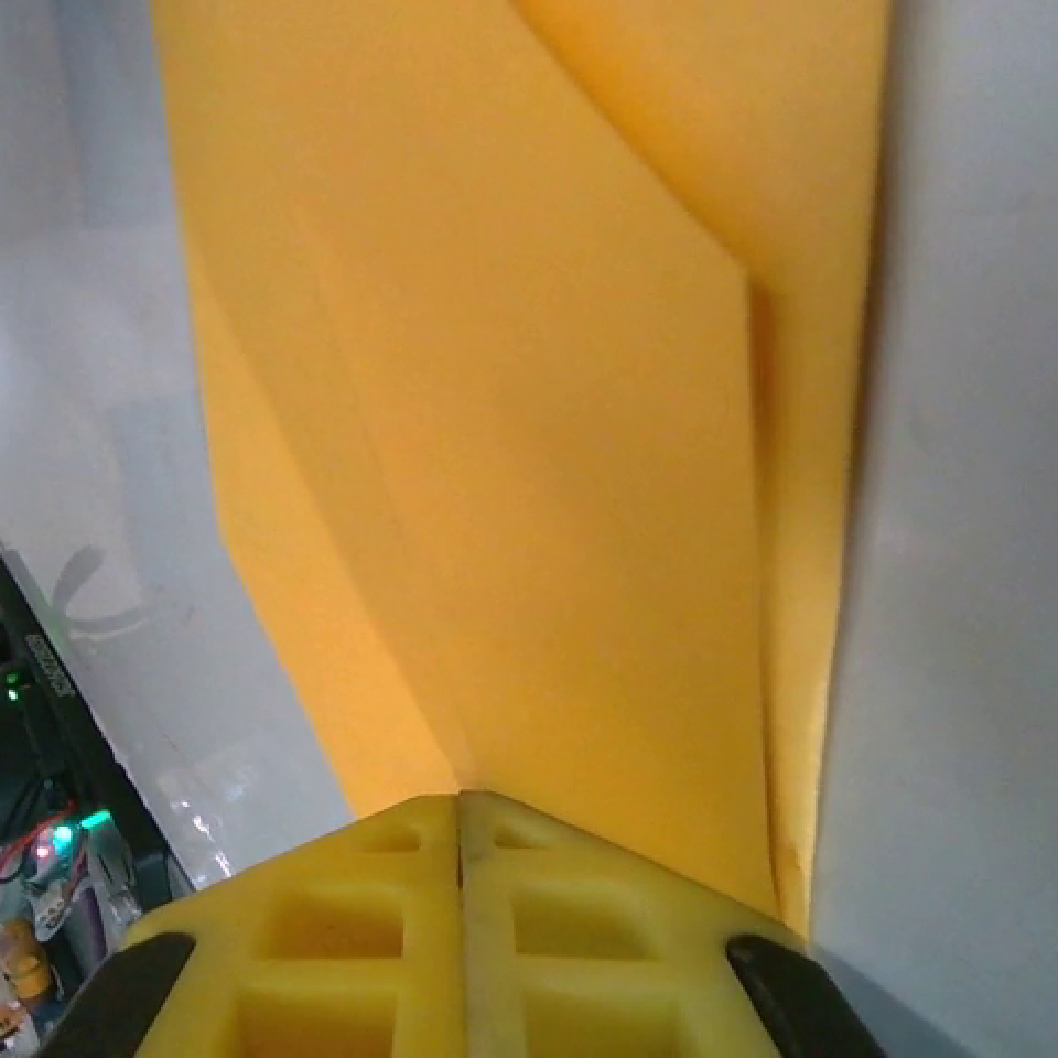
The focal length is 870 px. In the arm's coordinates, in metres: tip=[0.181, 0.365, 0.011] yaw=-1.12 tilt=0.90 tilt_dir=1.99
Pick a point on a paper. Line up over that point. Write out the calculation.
Paper: pixel (521, 397)
Where the gripper would land: (487, 824)
Offset right in the image ≈ 0.004 m
Offset up in the image ≈ 0.050 m
Image right, in the arm's axes = (cos(yaw), sin(yaw)) = (cos(-1.12), sin(-1.12)) = (0.436, -0.900)
Image up, in the arm's axes = (-sin(yaw), cos(yaw)) = (0.900, 0.436)
Move = offset right × image right + offset up × image up = 0.004 × (0.436, -0.900) + 0.050 × (0.900, 0.436) = (0.047, 0.018) m
Goal = tip + move = (0.181, 0.365) + (0.047, 0.018) = (0.228, 0.383) m
Length of the move = √(0.047² + 0.018²) = 0.050 m
Already lined up (within 0.02 m)? 0.050 ≥ 0.02, so no
